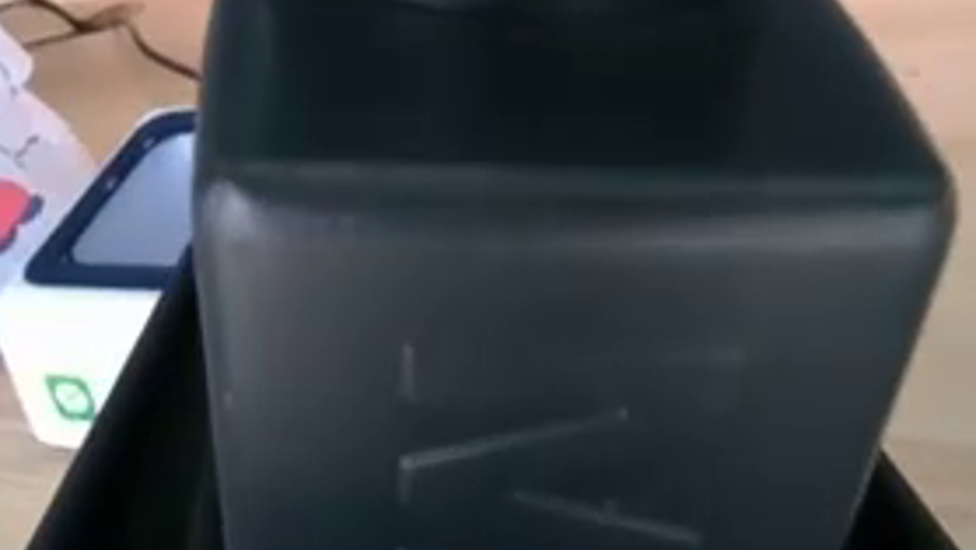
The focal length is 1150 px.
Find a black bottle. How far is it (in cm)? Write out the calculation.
Position in the image: (571, 180)
Edges: (197, 218), (949, 218)
Size in pixels = 949 - 197 = 752 px
True size ≈ 3.6 cm
Distance from the camera = focal length * true size / size in pixels = 1150 * 3.6 / 752 = 5.5 cm
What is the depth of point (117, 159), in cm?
38.8
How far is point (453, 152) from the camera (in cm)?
5.5
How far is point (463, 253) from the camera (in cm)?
5.4
